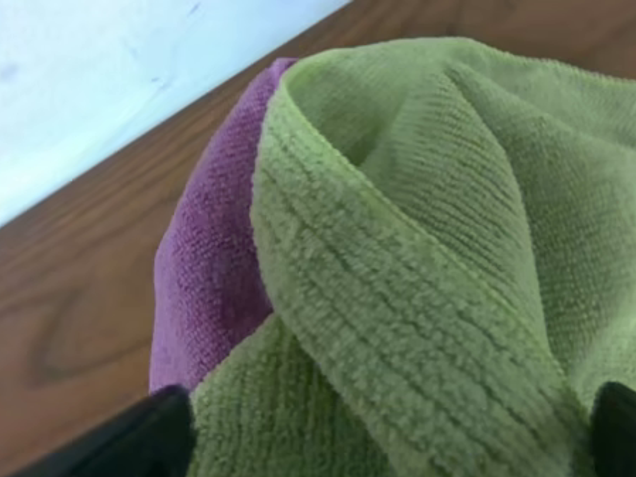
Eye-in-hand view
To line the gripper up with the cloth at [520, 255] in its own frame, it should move 2.9 centimeters to the right and 3.0 centimeters up.
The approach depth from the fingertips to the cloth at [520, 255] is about 1.8 centimeters.
